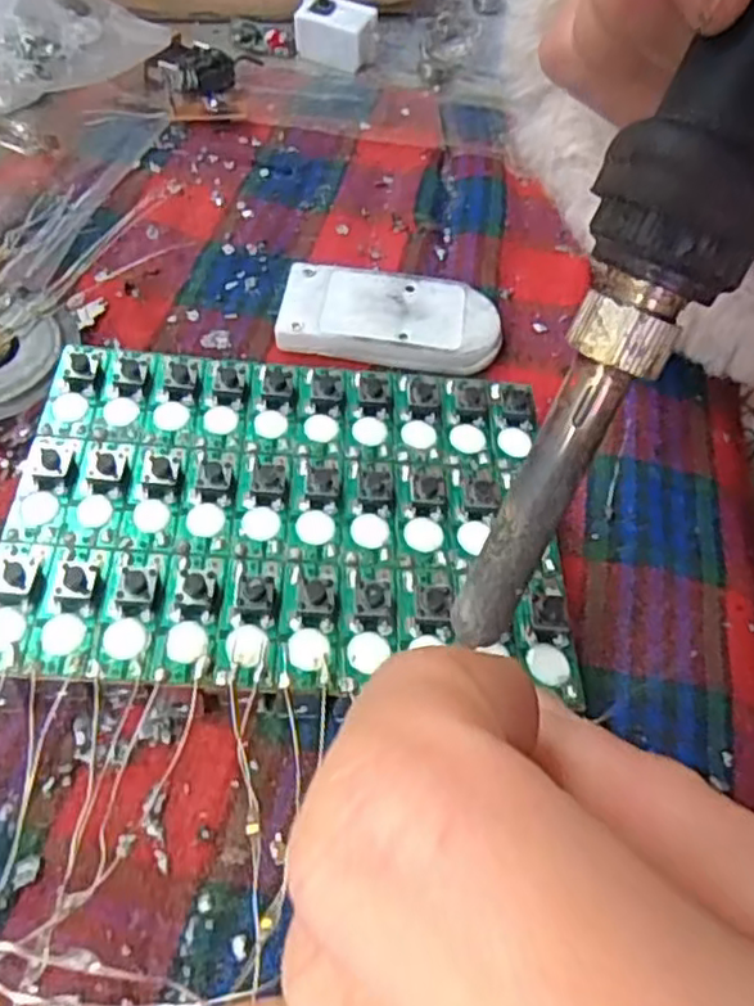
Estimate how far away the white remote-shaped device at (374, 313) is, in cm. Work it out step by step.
Edges: (279, 308), (503, 337)
Real size ≈ 5.3 cm
Size in pixels = sqrt((503 - 279)^2 + (337 - 308)^2) = 226 px
Focal length ≈ 820 px
Depth = focal length * real size / size in pixels = 820 * 5.3 / 226 = 19.2 cm
